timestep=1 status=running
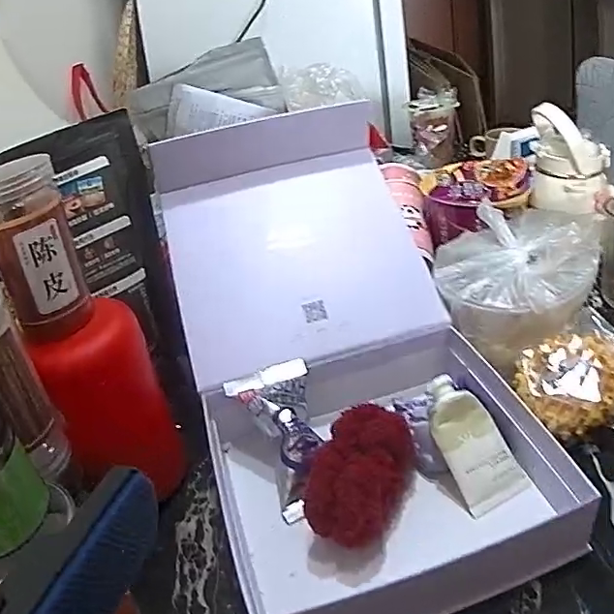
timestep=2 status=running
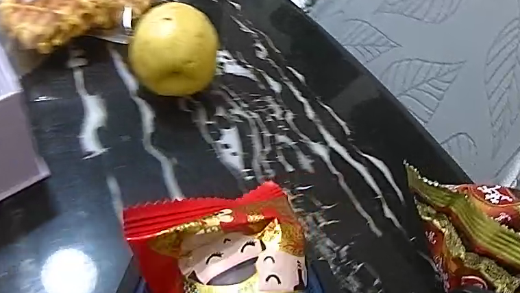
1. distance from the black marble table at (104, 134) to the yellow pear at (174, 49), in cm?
6.3 cm
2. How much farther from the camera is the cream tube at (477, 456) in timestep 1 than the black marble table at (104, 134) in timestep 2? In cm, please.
17.8 cm
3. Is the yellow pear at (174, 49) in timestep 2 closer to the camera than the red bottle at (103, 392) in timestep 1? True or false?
True
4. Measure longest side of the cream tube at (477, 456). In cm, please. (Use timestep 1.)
10.1 cm
